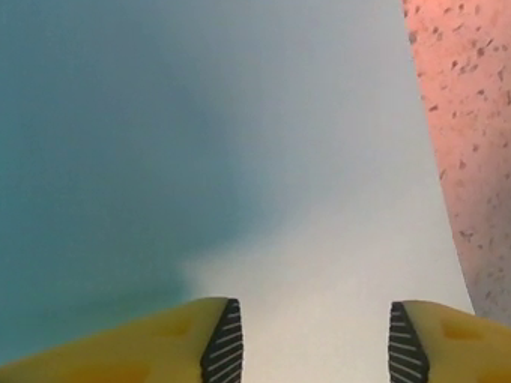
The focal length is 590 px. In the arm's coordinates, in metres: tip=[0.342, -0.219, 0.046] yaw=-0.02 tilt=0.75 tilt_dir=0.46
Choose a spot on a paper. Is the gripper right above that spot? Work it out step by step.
Paper: at (119, 59)
Spot straight below the gripper: (235, 275)
Error right in the picture ~ -0.021 m
Error up in the picture ~ 0.042 m
Picture right, in the arm's axes = (cos(yaw), sin(yaw)) = (cos(-0.02), sin(-0.02)) = (1.000, -0.020)
Picture up, in the arm's axes = (-sin(yaw), cos(yaw)) = (0.020, 1.000)
Move = error right * picture right + error up * picture up = -0.021 * (1.000, -0.020) + 0.042 * (0.020, 1.000) = (-0.020, 0.042) m
New position = tip + move = (0.342, -0.219) + (-0.020, 0.042) = (0.322, -0.177) m
Length of the move = sqrt((-0.020)**2 + 0.042**2) = 0.047 m
Lined up (within 0.02 m)? 0.047 >= 0.02, so no
